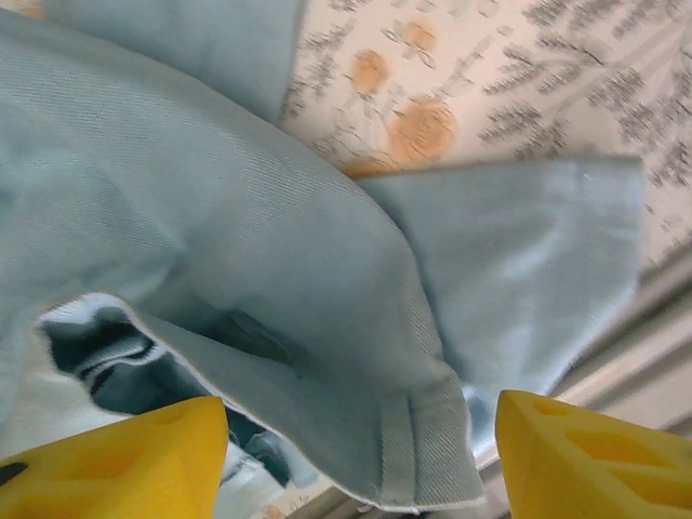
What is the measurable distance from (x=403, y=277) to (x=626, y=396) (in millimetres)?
118

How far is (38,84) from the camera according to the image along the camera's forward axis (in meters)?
0.169

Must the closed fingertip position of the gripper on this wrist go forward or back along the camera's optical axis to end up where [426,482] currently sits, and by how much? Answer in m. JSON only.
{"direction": "forward", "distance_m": 0.061}

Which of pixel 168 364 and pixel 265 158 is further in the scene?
pixel 168 364

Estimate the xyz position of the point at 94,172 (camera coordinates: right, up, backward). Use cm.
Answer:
(-12.2, 4.2, -19.9)

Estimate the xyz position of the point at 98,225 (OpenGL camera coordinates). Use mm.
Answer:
(-125, 17, -209)

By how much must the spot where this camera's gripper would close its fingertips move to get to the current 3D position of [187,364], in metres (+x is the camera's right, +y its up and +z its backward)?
(-0.059, -0.003, -0.055)

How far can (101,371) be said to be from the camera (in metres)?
0.161

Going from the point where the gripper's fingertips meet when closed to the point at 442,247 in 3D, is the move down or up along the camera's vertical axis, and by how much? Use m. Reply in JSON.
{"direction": "up", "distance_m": 0.040}

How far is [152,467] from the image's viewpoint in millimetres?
67

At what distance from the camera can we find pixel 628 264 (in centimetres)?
17.4

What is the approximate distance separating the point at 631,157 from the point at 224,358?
185 mm

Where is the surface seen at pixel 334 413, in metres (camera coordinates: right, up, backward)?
(-0.007, -0.067, -0.183)

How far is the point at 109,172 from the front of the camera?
0.620 ft

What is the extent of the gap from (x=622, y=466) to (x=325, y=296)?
154 millimetres

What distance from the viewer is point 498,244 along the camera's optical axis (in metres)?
0.186

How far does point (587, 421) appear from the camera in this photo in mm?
75

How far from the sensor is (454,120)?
0.190 m

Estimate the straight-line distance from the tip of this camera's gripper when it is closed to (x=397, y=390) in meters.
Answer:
0.102

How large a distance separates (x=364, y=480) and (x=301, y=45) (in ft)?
0.641

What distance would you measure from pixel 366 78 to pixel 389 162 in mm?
41

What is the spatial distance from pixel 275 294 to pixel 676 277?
177mm

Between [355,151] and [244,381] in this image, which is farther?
[355,151]

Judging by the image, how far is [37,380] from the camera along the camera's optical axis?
145 mm

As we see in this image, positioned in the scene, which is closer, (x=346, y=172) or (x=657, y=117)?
(x=657, y=117)
